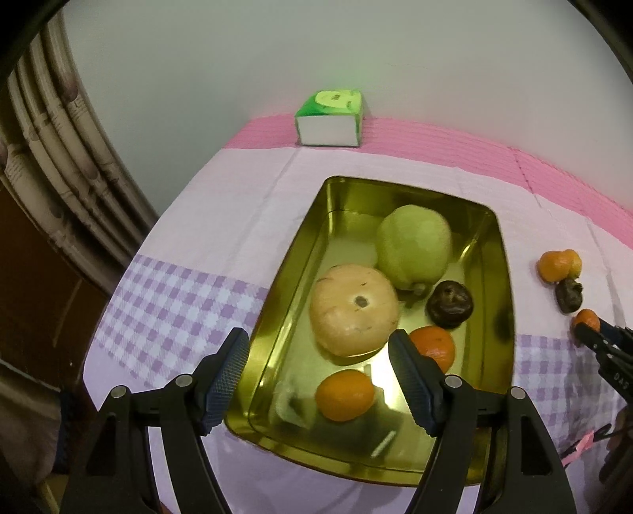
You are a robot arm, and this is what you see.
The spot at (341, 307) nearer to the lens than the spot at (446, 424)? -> No.
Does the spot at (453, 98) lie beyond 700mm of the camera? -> No.
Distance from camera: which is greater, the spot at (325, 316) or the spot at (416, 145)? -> My answer is the spot at (416, 145).
